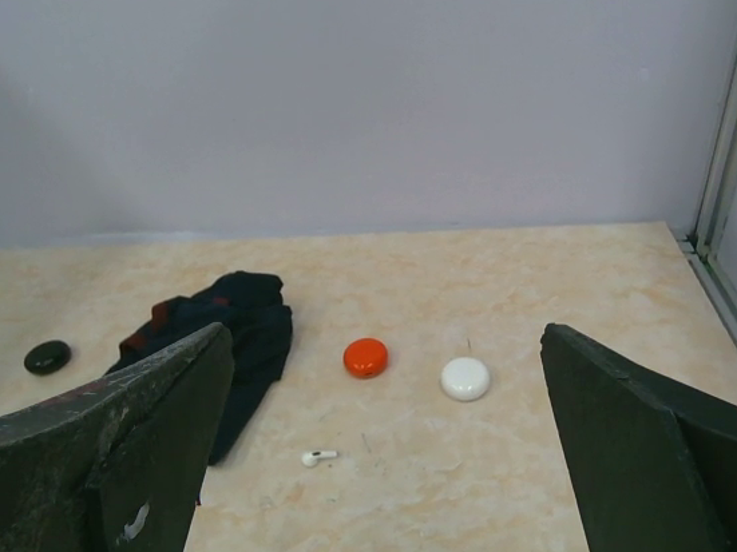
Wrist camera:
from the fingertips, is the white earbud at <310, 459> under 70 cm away yes
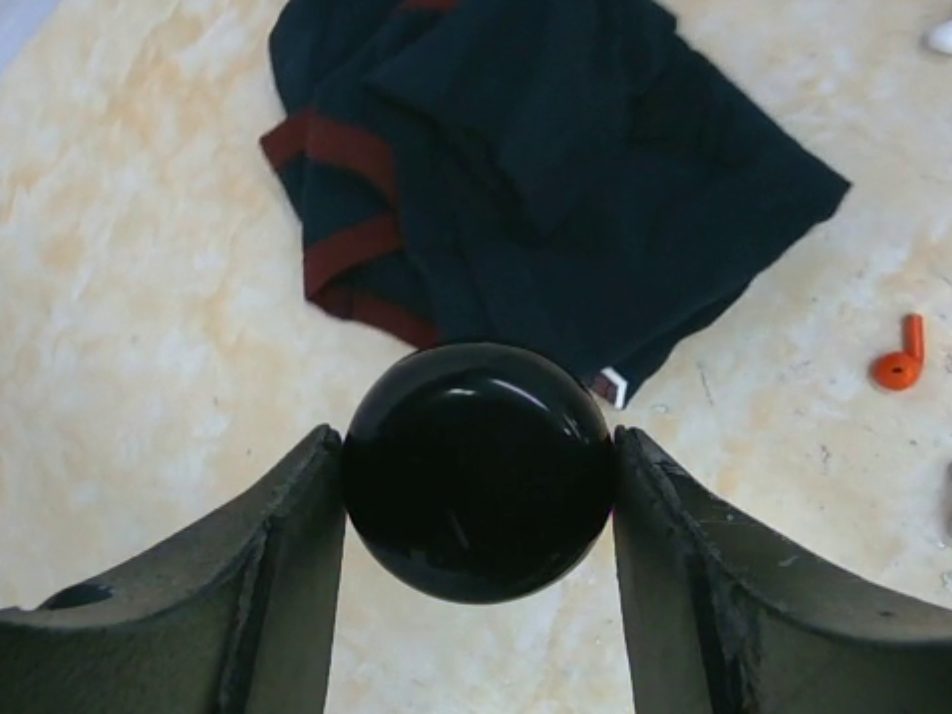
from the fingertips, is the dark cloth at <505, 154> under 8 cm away no
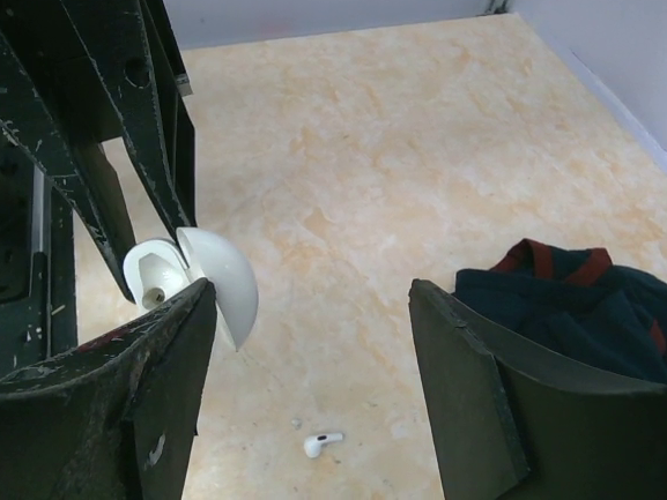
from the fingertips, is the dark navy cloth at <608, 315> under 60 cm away yes
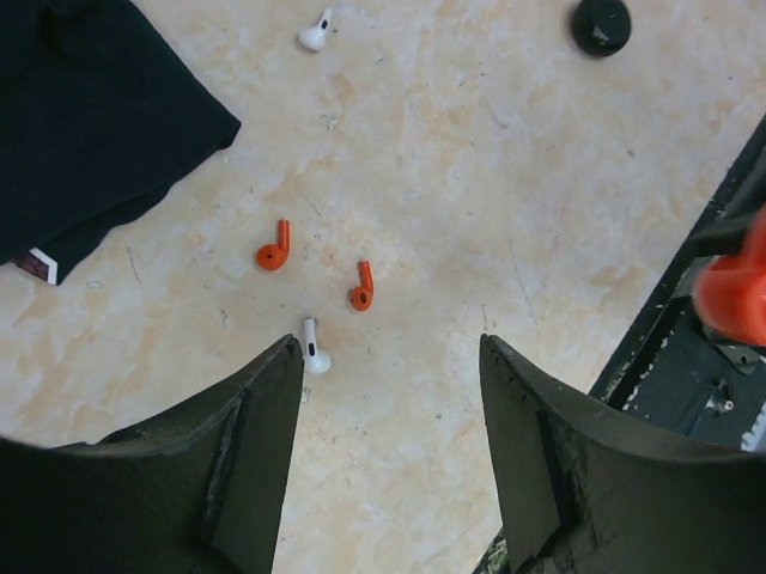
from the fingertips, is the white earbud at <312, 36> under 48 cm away yes
